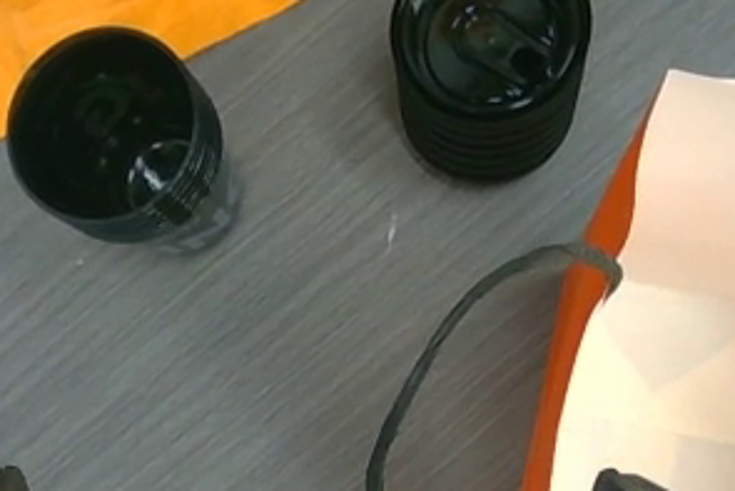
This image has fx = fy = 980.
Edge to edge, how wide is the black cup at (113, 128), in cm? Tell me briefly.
About 9.4 cm.
